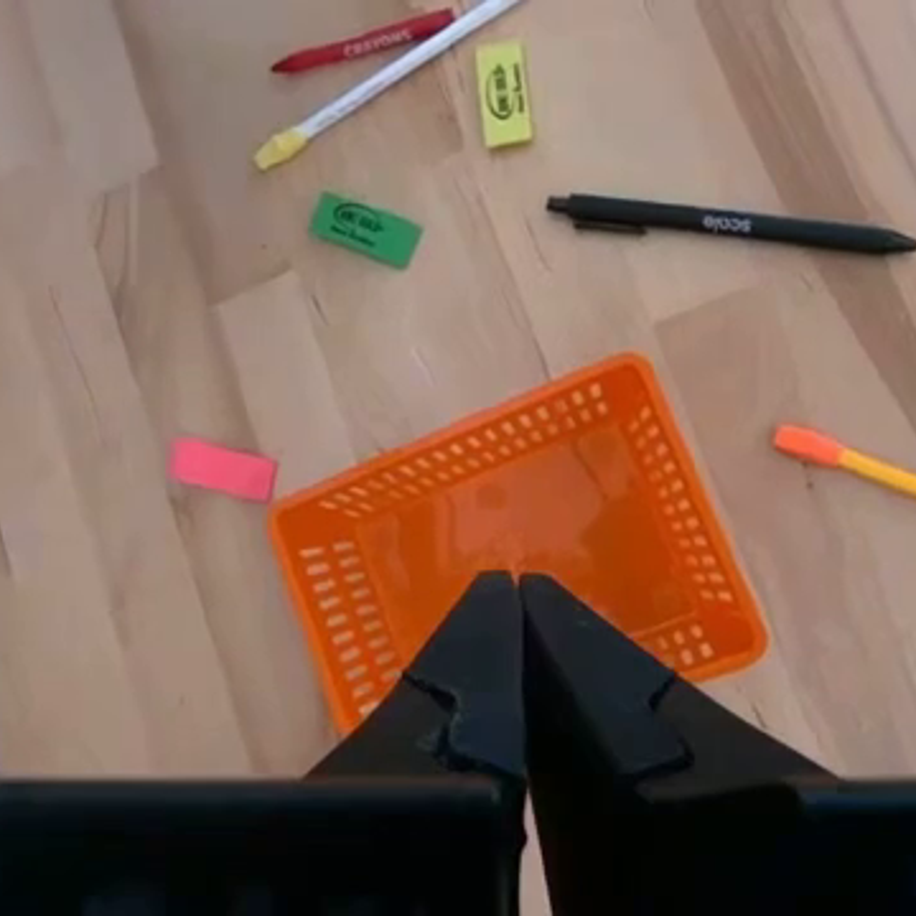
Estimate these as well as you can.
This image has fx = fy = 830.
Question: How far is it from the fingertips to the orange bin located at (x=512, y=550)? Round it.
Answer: 24 centimetres

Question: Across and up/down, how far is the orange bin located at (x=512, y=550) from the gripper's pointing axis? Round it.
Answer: 2 centimetres right; 10 centimetres down

